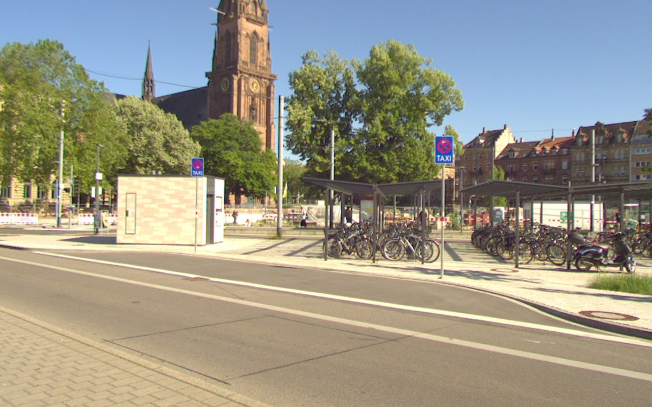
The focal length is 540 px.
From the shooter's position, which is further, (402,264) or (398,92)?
(398,92)

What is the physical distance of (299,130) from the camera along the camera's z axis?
5969 centimetres

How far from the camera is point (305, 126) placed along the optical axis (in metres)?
59.5

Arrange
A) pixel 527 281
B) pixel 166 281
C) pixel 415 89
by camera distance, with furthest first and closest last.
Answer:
1. pixel 415 89
2. pixel 527 281
3. pixel 166 281

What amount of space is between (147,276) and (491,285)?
785 centimetres

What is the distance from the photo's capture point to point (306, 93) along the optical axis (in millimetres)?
63418

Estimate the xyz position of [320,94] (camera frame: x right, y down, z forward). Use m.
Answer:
(-0.69, -12.56, 64.16)

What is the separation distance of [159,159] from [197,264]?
60.5 m

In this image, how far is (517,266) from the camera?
52.7ft

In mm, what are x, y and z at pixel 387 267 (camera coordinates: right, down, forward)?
(1808, 1797, 15710)

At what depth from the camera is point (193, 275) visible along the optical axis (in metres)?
13.3

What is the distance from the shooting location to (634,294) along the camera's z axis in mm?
10839

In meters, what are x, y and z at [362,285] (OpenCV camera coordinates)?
(0.78, 1.68, 11.42)

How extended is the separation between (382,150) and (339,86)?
11.2 m

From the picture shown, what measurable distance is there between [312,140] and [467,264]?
152 feet

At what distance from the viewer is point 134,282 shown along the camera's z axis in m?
11.8

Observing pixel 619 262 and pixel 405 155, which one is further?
pixel 405 155

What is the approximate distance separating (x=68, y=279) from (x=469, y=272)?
10001 millimetres

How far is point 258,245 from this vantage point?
24.0 m

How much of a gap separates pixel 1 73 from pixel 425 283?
226 ft

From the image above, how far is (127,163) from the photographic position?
260 ft

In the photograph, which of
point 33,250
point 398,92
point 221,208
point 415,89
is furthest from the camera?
point 415,89

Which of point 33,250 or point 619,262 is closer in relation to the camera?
point 619,262
